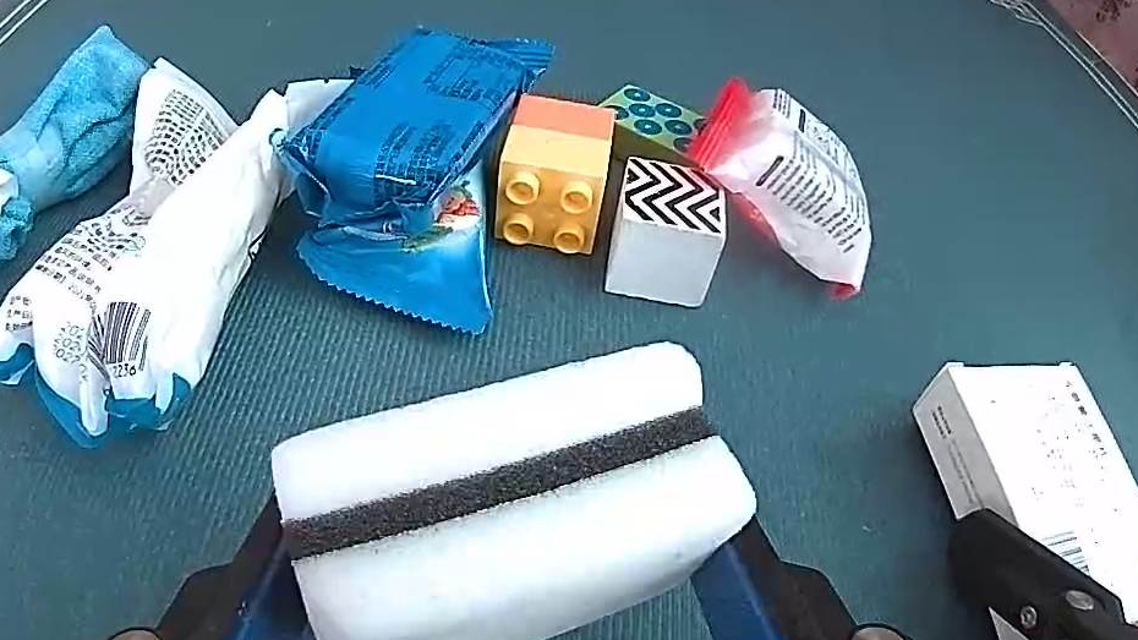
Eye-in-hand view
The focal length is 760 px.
1. What does the zigzag cube at (x=666, y=244) measure across, in cm? Roughly is fine. Write numbers in words.
three centimetres
2. what's the real distance the blue snack bag at (x=387, y=173) to the zigzag cube at (x=666, y=244)
Measure in cm. Roughly is fine. Write numbers in words.
eight centimetres
3. I'd like to know which is nearer the camera: the zigzag cube at (x=666, y=244) or the white sponge at (x=455, y=531).
the white sponge
